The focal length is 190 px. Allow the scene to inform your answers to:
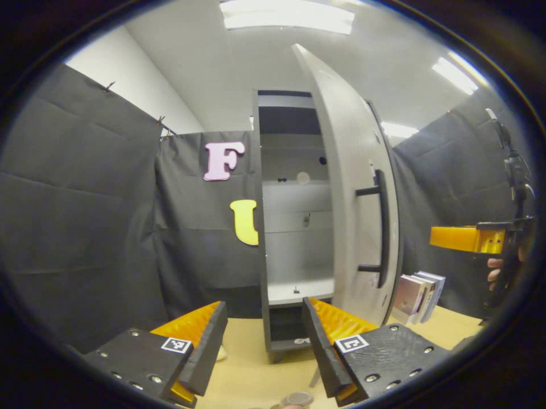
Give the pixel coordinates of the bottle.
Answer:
(297, 400)

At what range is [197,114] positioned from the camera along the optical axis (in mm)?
2579

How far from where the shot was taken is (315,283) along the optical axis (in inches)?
19.42

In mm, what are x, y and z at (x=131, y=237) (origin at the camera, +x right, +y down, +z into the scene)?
(-766, 199, 752)

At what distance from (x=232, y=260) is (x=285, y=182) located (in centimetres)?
60.2

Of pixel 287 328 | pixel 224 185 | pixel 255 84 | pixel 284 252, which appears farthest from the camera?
pixel 255 84

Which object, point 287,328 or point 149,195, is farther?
point 149,195

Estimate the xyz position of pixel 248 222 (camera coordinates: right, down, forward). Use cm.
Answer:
(-14.3, 12.5, 106.4)

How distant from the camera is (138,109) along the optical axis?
33.33 inches

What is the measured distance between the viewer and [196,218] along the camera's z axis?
39.54 inches

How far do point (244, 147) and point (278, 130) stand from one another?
573mm

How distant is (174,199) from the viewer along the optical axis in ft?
3.283

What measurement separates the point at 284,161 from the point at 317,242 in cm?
39.5

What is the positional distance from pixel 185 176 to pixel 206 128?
8.267ft

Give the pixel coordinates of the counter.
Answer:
[248, 375]

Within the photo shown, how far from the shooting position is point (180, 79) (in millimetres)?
1675

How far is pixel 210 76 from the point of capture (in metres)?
1.735

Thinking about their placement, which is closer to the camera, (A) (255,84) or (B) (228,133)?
(B) (228,133)

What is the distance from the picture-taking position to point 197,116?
8.619ft
